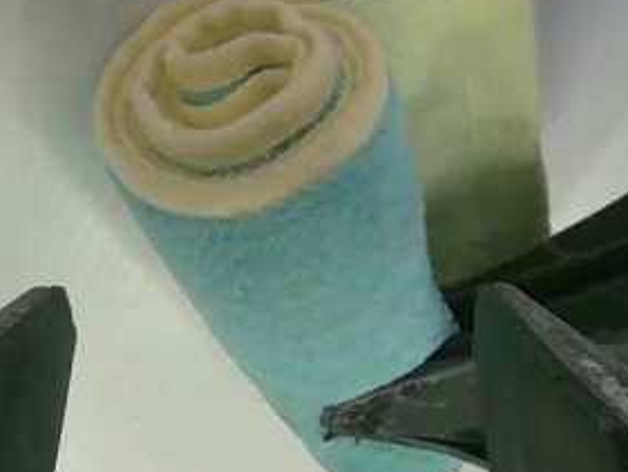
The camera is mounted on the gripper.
Query: So how far away from us is the point at (327, 383) in this picture, in centimeters? Digits only.
Result: 20.0
Query: Is it the point at (378, 63) or the point at (517, 115) that's closer to the camera?
Result: point at (378, 63)
Query: What's the z-distance of the point at (311, 23) from the camera, in centimeters? Digits only.
Result: 16.4
Query: please estimate depth for the point at (343, 314)
In centimeters, please. Digits only.
Result: 18.2
